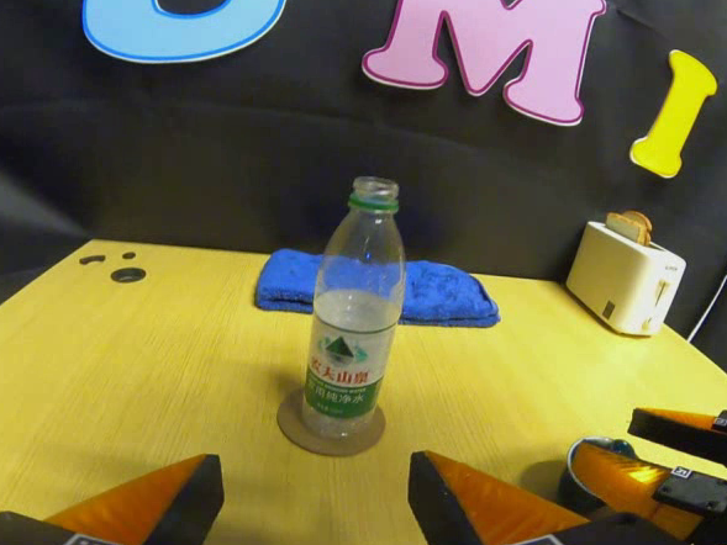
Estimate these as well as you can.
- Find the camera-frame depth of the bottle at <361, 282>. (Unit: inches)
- about 9.9 inches
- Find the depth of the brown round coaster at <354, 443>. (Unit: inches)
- about 12.4 inches
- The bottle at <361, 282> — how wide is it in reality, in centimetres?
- about 5.9 centimetres
